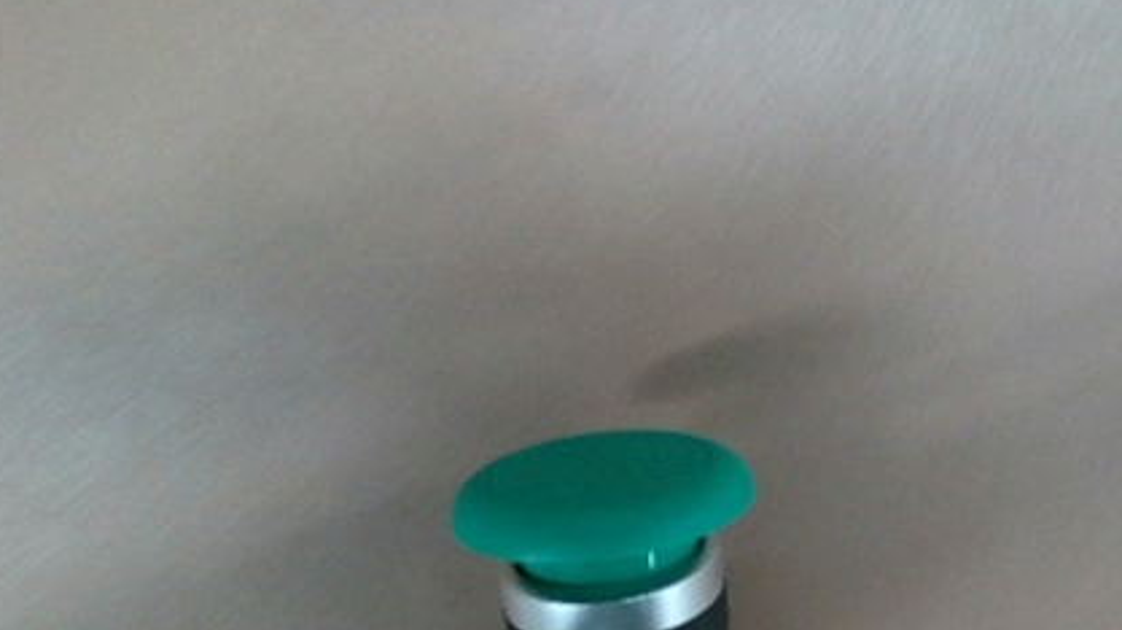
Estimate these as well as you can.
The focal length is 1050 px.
Operator: Measure longest side of the green-capped button @ (601, 515).
A) 1.4 inches B) 3.0 inches
Robot: A
Operator: If I'm looking through this camera, how far away is the green-capped button @ (601, 515)?
A) 3.2 inches B) 2.0 inches C) 1.3 inches D) 5.0 inches
Robot: D
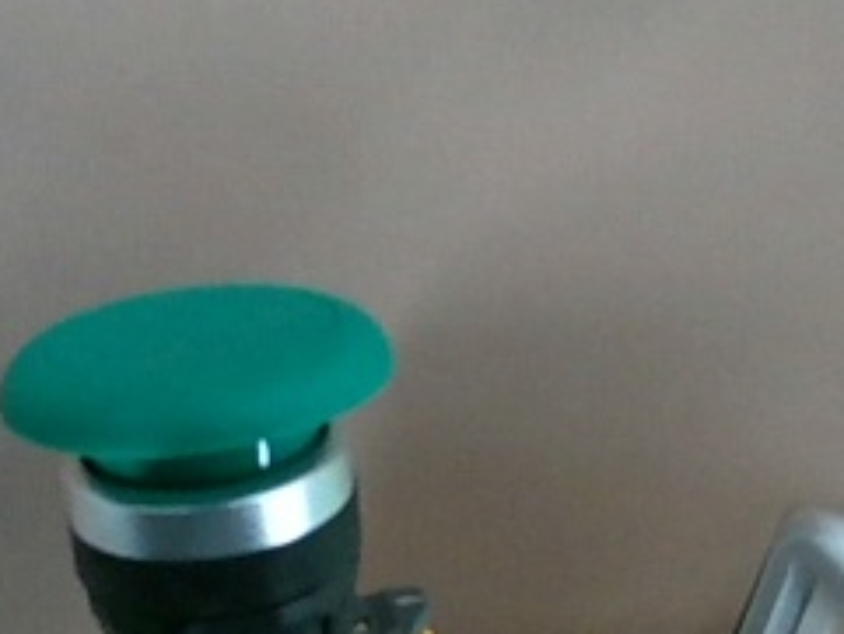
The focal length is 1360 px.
Operator: If I'm looking through this camera, how far away is the green-capped button @ (187, 383)?
A) 5.2 inches B) 3.2 inches C) 1.2 inches D) 2.0 inches
Robot: A
